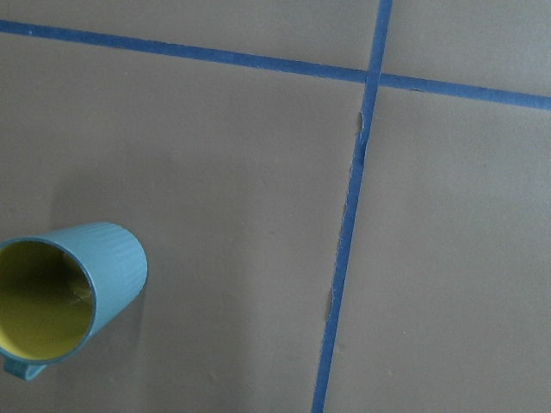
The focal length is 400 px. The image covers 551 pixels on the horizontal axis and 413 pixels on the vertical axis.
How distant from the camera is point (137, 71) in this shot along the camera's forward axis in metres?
0.330

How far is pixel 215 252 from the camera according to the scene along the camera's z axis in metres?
0.339

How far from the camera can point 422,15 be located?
0.318 m

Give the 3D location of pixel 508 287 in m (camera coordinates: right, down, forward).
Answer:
(0.193, 0.069, 0.331)

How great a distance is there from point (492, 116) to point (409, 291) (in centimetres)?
15.8

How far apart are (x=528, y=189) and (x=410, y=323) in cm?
14.7

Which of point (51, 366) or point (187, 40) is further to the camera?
point (51, 366)

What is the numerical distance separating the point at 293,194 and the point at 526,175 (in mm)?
191

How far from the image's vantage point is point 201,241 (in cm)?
33.9

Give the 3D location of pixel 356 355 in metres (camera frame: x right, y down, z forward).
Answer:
(0.069, 0.129, 0.340)

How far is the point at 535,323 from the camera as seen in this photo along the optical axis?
0.332 metres

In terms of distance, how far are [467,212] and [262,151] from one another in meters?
0.176

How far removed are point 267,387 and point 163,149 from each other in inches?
8.79

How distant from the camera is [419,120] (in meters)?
0.324

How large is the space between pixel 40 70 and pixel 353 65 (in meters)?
0.260

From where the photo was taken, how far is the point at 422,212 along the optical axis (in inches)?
12.96

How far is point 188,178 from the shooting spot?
33.5cm

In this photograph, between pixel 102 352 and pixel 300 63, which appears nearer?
pixel 300 63

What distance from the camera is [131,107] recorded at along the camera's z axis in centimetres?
33.2

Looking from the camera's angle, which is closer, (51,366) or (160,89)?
(160,89)

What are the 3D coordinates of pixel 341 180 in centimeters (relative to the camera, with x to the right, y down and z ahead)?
(5.4, -2.1, 33.0)
